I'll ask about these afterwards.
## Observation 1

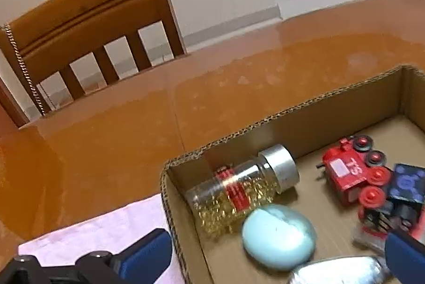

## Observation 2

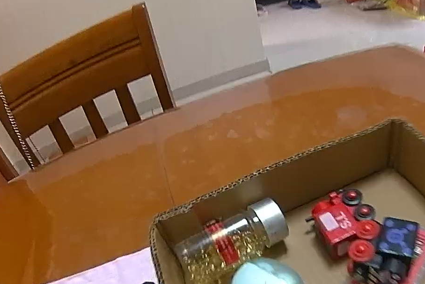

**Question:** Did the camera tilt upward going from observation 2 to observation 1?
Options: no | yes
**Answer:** no

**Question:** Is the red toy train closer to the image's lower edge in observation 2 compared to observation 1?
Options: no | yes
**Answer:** yes

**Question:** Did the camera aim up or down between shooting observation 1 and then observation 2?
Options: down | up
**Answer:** up

